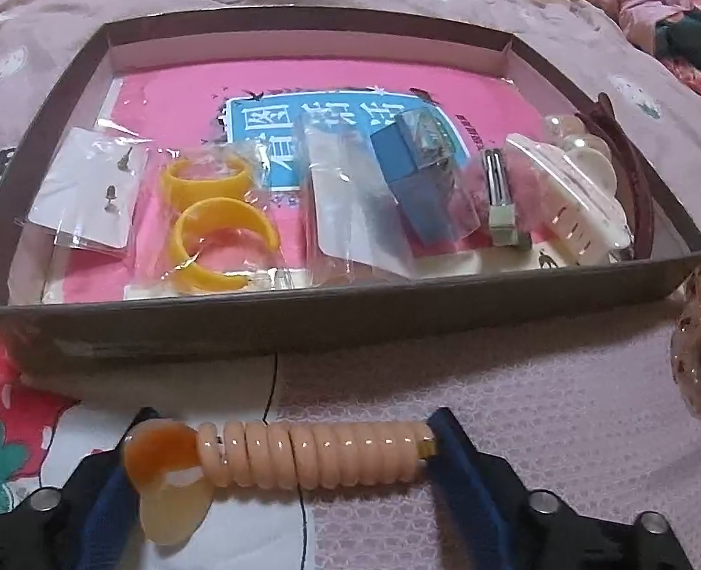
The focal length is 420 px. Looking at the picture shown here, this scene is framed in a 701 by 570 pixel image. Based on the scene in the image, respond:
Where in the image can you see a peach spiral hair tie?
(314, 452)

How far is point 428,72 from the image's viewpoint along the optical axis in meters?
0.274

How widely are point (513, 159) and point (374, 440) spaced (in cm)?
12.4

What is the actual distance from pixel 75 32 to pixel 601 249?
0.398m

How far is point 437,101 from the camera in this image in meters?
0.244

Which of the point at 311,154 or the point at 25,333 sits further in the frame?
the point at 311,154

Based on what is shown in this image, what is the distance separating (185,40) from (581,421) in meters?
0.296

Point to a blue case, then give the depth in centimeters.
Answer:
[421,181], 14.0 centimeters

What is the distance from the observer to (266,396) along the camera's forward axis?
117 mm

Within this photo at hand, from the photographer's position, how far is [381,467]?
100 mm

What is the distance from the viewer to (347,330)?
118 millimetres

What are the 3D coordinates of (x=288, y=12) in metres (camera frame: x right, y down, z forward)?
(-0.035, -0.182, 0.238)

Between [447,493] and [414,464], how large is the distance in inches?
0.49

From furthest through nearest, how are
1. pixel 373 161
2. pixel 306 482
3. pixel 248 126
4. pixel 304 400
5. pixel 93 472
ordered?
pixel 248 126 > pixel 373 161 > pixel 304 400 > pixel 306 482 > pixel 93 472

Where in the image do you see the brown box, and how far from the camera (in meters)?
[335, 322], 0.113 meters

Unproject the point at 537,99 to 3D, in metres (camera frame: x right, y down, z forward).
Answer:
(0.141, -0.137, 0.270)

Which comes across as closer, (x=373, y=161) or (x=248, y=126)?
(x=373, y=161)

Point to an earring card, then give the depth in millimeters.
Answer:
(86, 196), 137 millimeters

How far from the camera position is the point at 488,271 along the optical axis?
0.534ft

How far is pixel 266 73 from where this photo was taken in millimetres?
239

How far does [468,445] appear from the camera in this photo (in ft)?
0.317
